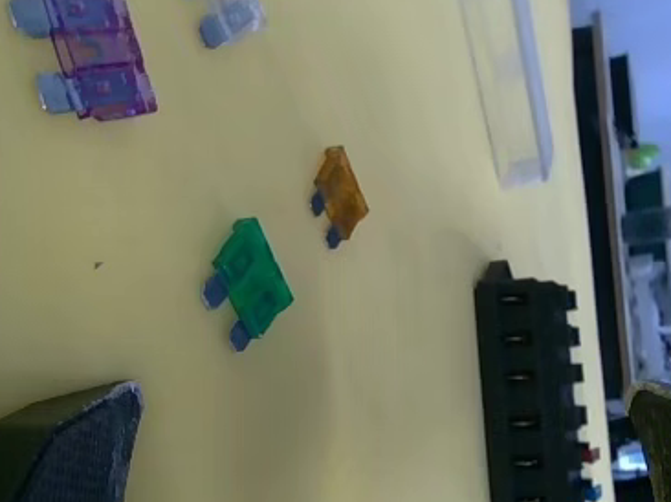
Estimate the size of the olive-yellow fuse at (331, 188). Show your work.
True size: about 1.8 cm
Edges: (321, 162), (351, 235)
Size in the image = sqrt((351 - 321)^2 + (235 - 162)^2) = 79 px
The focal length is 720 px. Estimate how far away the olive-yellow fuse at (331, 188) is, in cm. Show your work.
Depth = focal length * true size / size in the image = 720 * 1.8 / 79 = 16.4 cm
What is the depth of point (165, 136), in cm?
11.6
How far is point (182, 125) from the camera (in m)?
0.120
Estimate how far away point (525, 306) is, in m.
0.272
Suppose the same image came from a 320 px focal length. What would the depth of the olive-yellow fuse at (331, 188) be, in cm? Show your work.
Depth = focal length * true size / size in the image = 320 * 1.8 / 79 = 7.3 cm
